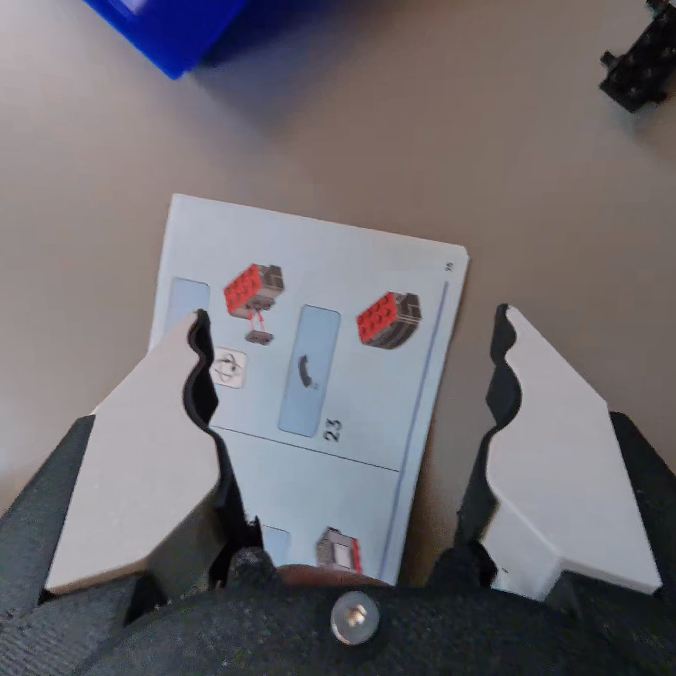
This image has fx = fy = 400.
How far is the point at column 341, row 187 away from the point at column 213, row 259, in mm?
63mm
From where this photo was taken, how far away is the point at column 243, row 97, in mm?
171mm
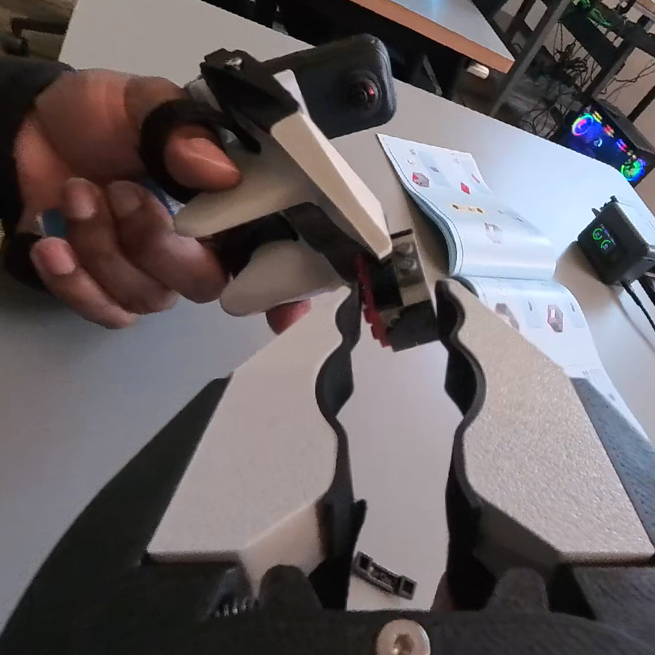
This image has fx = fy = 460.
How far is the point at column 530, row 484 away from the point at column 349, row 196, in mm?
103mm
From where this photo was taken, how far away is the point at column 282, row 546, in mm?
68mm
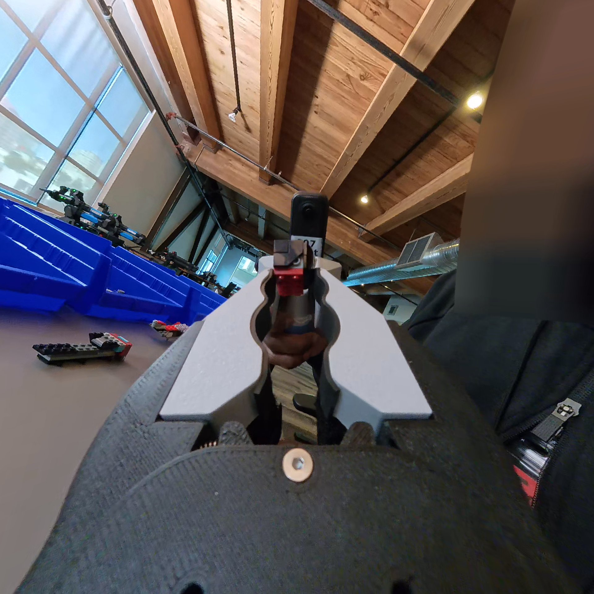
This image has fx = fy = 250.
How far is the point at column 209, row 14 away from the point at column 428, row 379, in mm?
4169mm
From where this photo was taken, how far away is the point at column 448, row 1, in mm?
1546mm
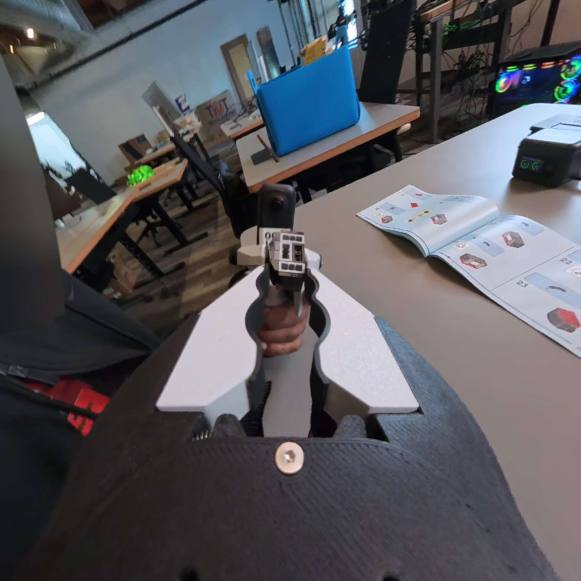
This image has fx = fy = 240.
How far is the point at column 259, row 228 away from the point at column 203, row 501, in mm?
289mm
From where this photo was taken, how far away is the point at column 203, row 501, in mm?
44mm
